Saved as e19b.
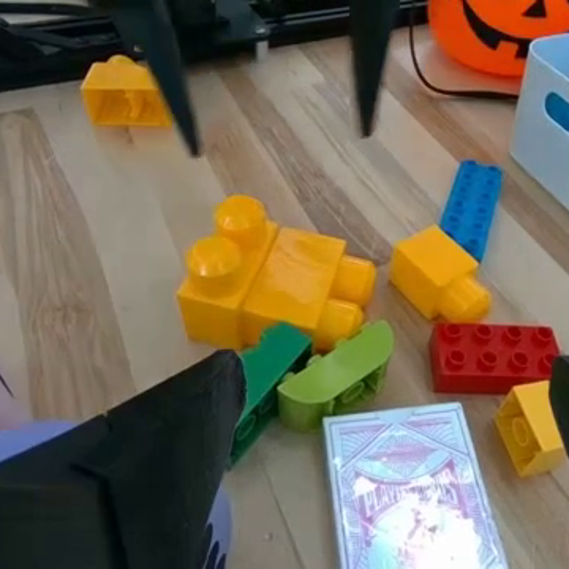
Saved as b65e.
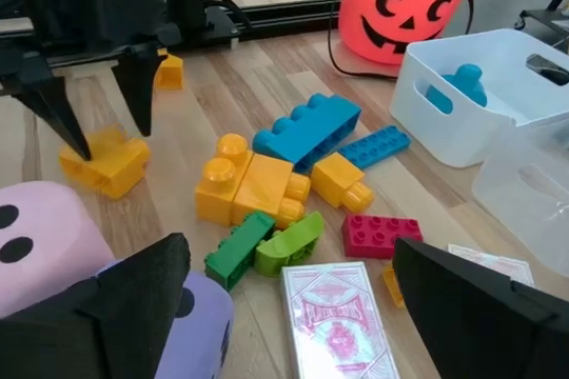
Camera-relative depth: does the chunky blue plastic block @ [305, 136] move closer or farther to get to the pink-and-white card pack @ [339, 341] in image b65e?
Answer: closer
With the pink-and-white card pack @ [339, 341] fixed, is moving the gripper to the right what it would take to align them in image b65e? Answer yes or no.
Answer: yes
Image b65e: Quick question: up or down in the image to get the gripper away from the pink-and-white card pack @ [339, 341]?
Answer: up
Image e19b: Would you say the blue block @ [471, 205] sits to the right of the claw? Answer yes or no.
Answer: yes
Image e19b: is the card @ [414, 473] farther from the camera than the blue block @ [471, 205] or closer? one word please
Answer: closer
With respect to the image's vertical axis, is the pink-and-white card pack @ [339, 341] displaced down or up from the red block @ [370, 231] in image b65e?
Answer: down
